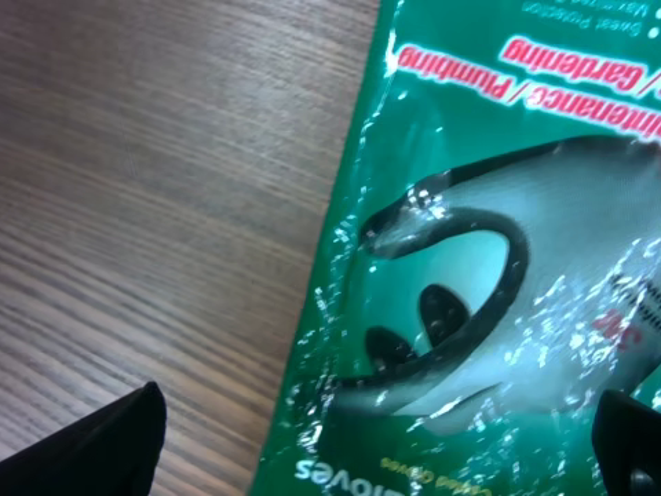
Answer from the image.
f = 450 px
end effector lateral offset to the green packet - right: 2 in
